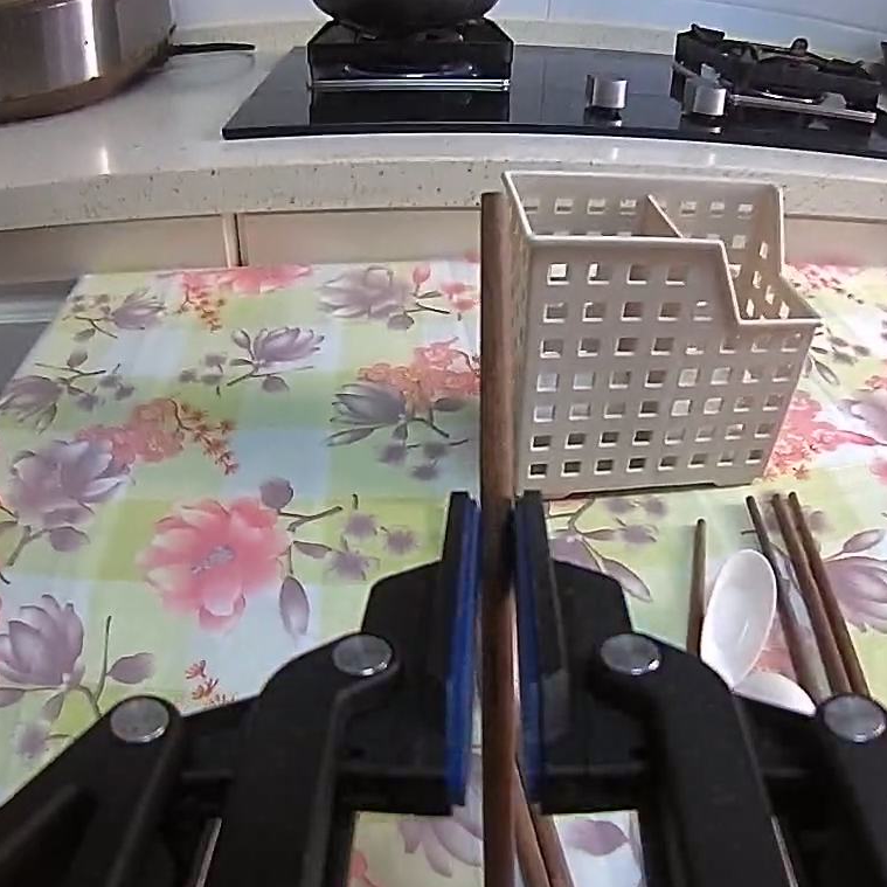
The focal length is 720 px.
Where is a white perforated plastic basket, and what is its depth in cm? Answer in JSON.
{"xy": [659, 326], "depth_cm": 31.2}
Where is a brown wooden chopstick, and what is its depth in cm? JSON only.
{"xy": [822, 580], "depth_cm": 31.8}
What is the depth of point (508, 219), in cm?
17.1
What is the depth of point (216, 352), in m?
0.467
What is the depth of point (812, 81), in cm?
76.7
